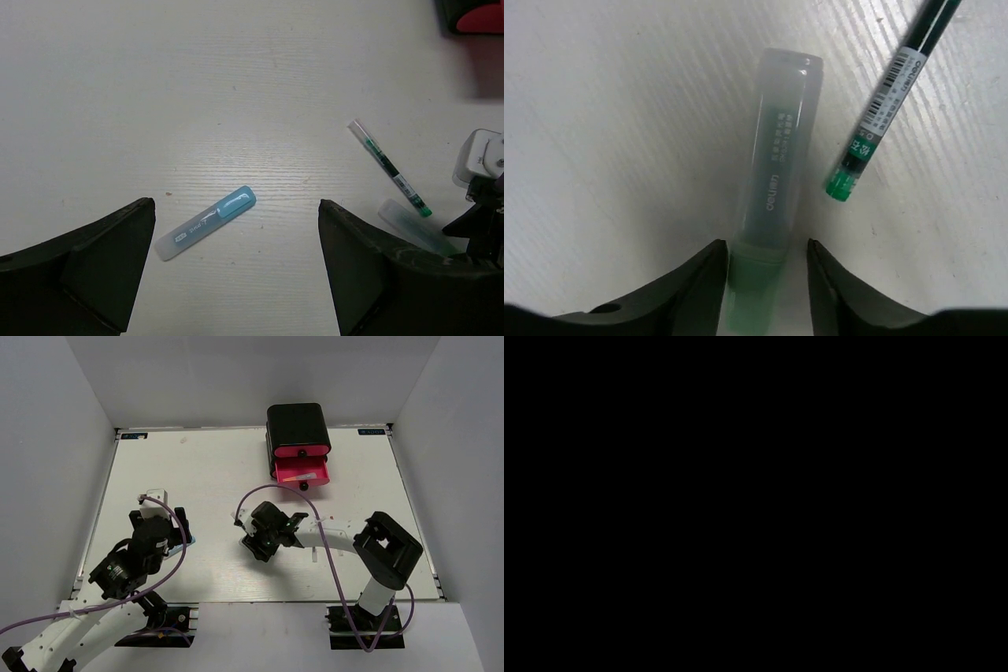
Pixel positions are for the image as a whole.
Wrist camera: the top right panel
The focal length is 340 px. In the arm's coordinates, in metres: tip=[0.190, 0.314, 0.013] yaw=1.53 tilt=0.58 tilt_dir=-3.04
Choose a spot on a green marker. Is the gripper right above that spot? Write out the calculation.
Green marker: at (780, 170)
Where the gripper would land: (766, 248)
Gap right in the picture ~ 0.007 m
Gap up in the picture ~ 0.036 m
Picture right, in the arm's axes = (cos(yaw), sin(yaw)) = (cos(1.53), sin(1.53)) = (0.041, 0.999)
Picture up, in the arm's axes = (-sin(yaw), cos(yaw)) = (-0.999, 0.041)
Move = gap right * picture right + gap up * picture up = 0.007 * (0.041, 0.999) + 0.036 * (-0.999, 0.041) = (-0.036, 0.008) m
New position = tip + move = (0.190, 0.314) + (-0.036, 0.008) = (0.154, 0.322) m
Length of the move = sqrt((-0.036)**2 + 0.008**2) = 0.037 m
Lined up (within 0.02 m)? 0.037 >= 0.02, so no
